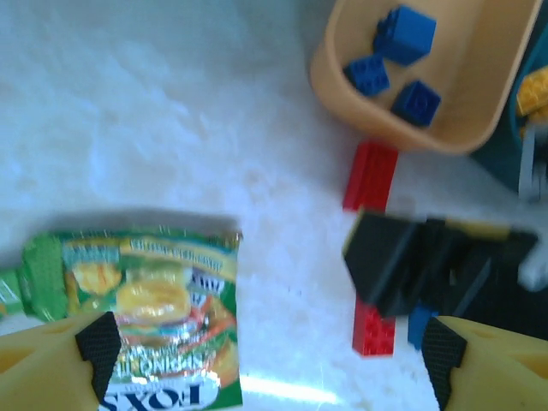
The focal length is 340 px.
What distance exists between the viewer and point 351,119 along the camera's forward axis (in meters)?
0.292

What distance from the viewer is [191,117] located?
0.277 meters

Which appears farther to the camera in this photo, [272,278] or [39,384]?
[272,278]

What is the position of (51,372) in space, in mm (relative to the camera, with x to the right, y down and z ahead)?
(-44, 33, 67)

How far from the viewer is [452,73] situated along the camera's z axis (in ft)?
1.100

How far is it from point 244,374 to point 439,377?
0.235 m

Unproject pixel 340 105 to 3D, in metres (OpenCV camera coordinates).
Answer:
(0.059, -0.084, 0.275)

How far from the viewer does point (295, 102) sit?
0.300 metres

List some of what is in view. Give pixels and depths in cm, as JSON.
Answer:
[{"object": "green snack packet", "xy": [163, 308], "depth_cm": 24.5}]

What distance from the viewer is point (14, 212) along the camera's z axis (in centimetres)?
24.4

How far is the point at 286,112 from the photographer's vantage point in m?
0.298

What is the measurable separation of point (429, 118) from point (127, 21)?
271mm

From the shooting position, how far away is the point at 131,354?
0.239 m

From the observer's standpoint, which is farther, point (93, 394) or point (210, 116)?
point (210, 116)

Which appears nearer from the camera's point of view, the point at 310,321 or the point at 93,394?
the point at 93,394

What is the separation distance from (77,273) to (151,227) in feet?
0.201

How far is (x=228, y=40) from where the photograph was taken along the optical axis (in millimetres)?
284

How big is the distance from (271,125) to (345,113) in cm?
6.3
